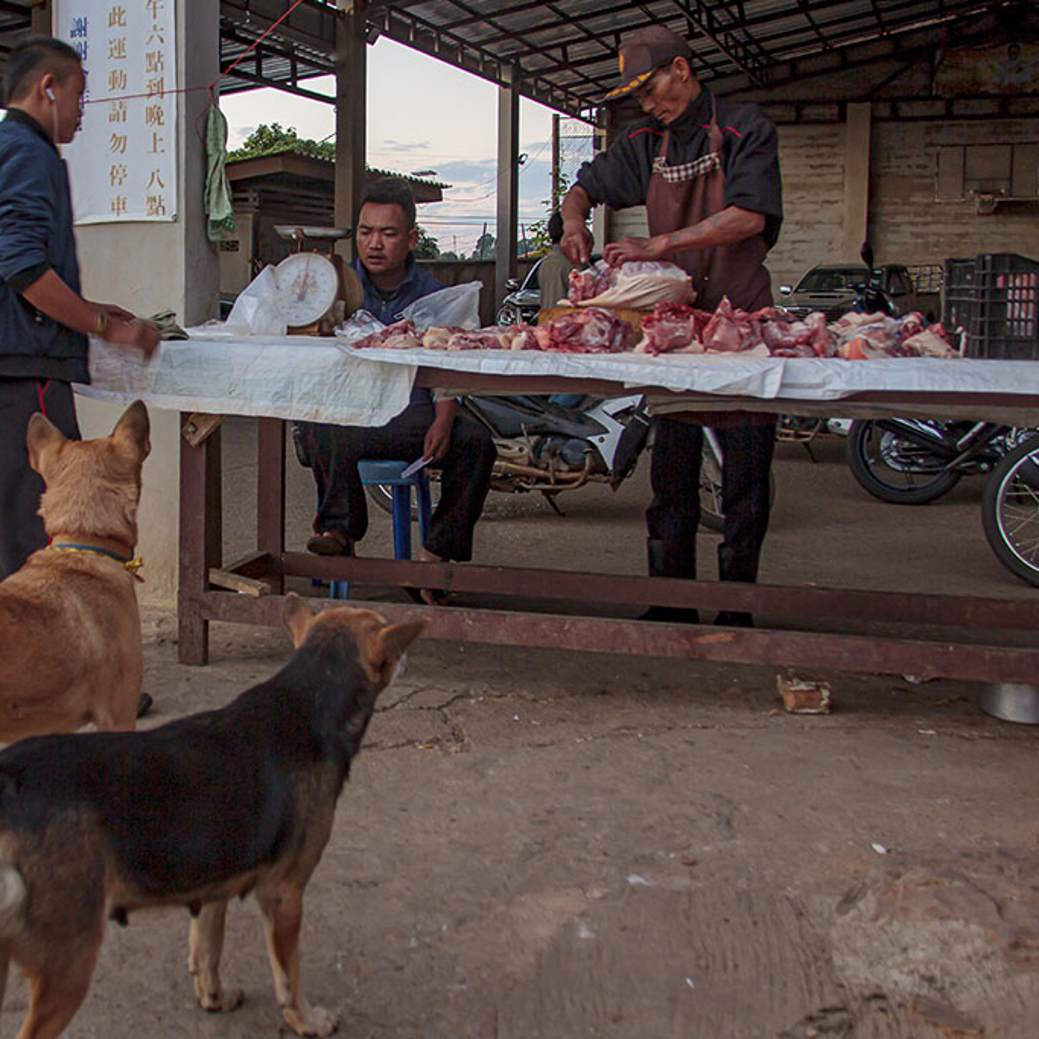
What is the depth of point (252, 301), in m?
5.39
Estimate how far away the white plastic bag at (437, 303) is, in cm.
564.5
